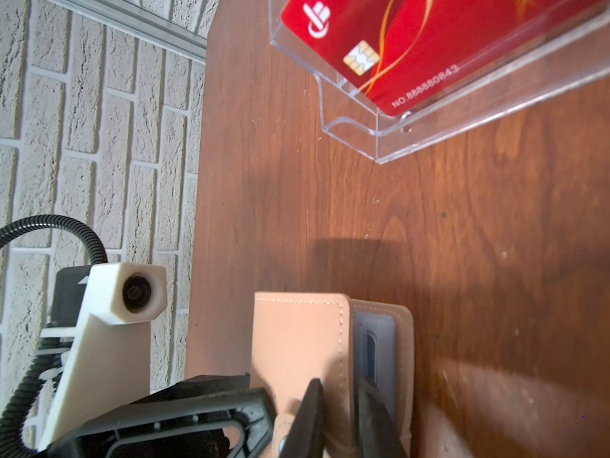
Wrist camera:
Where does the red VIP card sit, left or right, with respect to the gripper?
right
How far should I advance the hand so its fingertips are level with the red VIP card? Give it in mm. A rough figure will do.
around 35 mm
To aim the TCP right at the red VIP card, is that up or down in the image?
up
